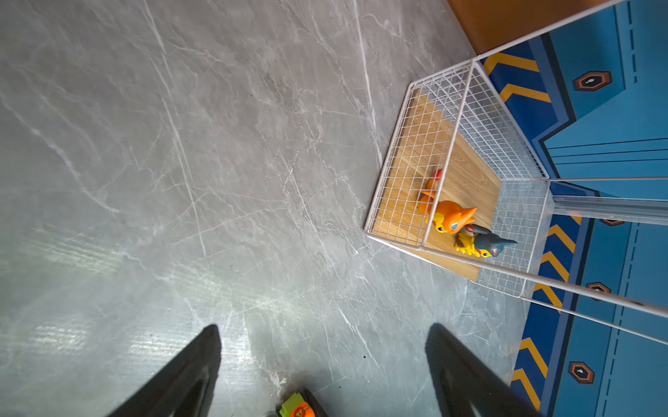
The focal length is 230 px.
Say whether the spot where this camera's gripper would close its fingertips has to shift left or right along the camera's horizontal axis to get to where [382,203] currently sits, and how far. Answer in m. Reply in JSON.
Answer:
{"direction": "right", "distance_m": 0.072}

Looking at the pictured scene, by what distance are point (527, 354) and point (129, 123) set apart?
3.215 feet

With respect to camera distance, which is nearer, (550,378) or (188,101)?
(188,101)

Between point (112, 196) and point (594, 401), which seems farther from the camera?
point (594, 401)

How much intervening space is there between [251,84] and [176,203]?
0.373 feet

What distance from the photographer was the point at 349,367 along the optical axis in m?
0.300

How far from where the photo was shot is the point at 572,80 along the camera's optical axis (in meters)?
0.407

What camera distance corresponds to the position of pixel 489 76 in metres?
0.462

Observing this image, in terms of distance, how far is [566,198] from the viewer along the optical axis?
27.72 inches

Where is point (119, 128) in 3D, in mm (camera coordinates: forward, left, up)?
(163, 144, 50)

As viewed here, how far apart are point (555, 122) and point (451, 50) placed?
1.090ft

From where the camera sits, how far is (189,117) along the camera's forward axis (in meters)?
0.185

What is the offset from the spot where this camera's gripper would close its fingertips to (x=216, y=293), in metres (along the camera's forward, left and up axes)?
(0.113, 0.095, -0.022)

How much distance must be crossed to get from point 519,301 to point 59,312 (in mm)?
827

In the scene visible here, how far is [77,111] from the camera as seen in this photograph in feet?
0.498

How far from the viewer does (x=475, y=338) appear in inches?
19.15

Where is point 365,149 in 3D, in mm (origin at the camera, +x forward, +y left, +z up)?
(283, -48, 62)

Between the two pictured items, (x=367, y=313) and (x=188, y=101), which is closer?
(x=188, y=101)

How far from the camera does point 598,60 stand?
14.36 inches

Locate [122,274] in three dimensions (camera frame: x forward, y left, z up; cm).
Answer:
(17.1, 14.8, -4.8)

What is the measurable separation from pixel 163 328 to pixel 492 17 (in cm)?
57.1

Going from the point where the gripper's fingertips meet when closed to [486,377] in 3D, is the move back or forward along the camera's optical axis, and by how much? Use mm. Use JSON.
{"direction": "back", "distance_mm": 29}

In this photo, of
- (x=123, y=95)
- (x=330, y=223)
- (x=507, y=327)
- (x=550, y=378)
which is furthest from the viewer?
(x=550, y=378)

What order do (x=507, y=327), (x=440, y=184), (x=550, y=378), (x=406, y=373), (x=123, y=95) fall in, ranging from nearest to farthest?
(x=123, y=95), (x=440, y=184), (x=406, y=373), (x=507, y=327), (x=550, y=378)

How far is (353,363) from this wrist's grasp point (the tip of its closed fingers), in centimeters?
25.6

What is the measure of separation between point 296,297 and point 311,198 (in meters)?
0.100

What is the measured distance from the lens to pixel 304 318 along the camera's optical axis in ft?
0.845
